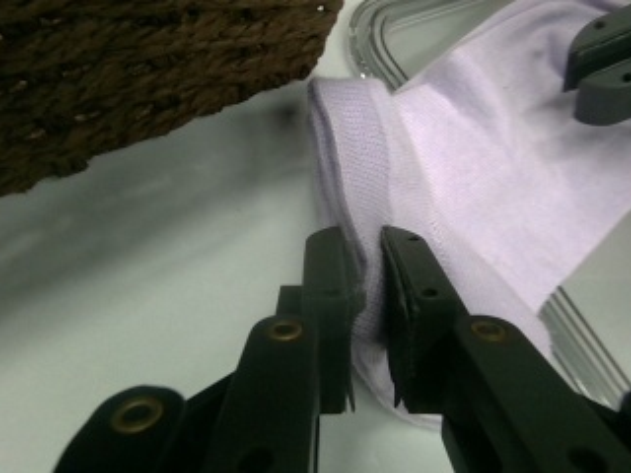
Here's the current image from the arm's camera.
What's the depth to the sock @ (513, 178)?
~14.7 centimeters
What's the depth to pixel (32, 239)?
~10.5 centimeters
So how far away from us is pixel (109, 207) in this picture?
~11.3 centimeters
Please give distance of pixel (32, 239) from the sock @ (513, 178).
~14.6 centimeters
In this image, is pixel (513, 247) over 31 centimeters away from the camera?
no
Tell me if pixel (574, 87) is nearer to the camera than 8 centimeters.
no
